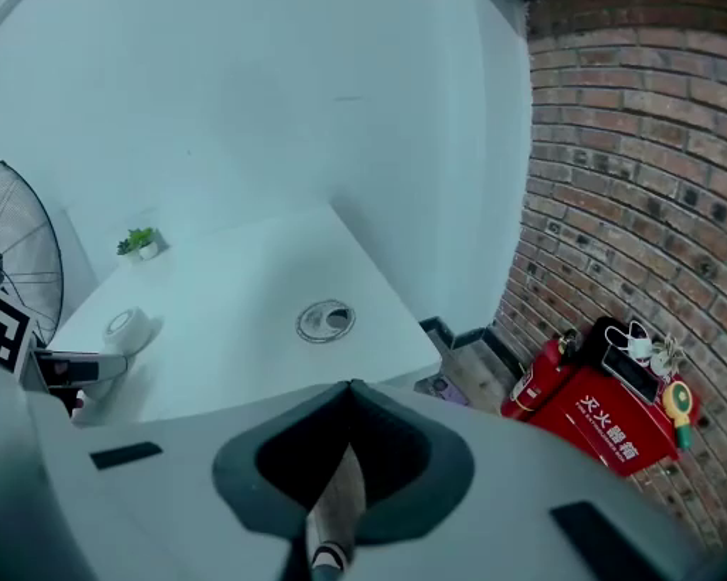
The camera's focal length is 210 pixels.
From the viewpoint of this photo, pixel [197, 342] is 8in away.
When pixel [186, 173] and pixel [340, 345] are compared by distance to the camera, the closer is pixel [340, 345].
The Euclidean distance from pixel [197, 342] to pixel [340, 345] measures 7in.
